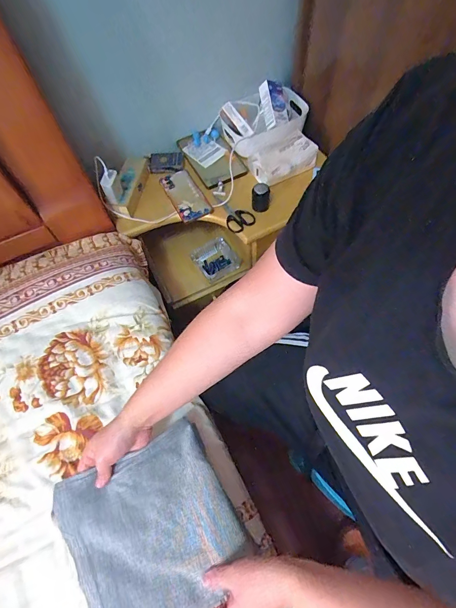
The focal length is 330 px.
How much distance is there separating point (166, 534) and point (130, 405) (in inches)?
6.83

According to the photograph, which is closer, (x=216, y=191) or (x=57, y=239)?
(x=57, y=239)

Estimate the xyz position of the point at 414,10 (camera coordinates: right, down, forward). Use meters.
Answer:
(0.291, -0.460, 0.510)

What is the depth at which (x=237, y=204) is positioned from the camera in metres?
0.764

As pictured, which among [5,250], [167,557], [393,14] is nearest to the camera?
[167,557]

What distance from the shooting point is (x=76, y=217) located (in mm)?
700

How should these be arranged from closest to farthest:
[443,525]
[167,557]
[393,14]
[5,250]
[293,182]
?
[443,525] < [167,557] < [393,14] < [5,250] < [293,182]

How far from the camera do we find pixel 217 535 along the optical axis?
0.411 meters

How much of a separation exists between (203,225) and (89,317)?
385 millimetres

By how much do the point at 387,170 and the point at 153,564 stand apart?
19.71 inches

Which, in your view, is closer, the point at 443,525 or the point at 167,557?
the point at 443,525

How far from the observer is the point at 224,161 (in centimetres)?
84.3

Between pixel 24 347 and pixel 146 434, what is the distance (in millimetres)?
303

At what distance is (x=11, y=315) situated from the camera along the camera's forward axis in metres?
0.609

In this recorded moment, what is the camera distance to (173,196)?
2.529 ft

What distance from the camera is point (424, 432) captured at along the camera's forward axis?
21.6 centimetres

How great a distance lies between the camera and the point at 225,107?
2.756 ft

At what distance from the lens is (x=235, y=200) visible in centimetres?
76.8

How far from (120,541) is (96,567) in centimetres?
3.8

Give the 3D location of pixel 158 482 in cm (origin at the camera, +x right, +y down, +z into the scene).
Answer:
(-9.5, 24.6, 45.0)

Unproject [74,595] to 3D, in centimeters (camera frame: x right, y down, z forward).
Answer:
(-20.1, 38.1, 42.6)

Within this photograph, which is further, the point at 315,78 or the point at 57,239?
the point at 315,78

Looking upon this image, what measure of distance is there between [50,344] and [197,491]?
0.361 m
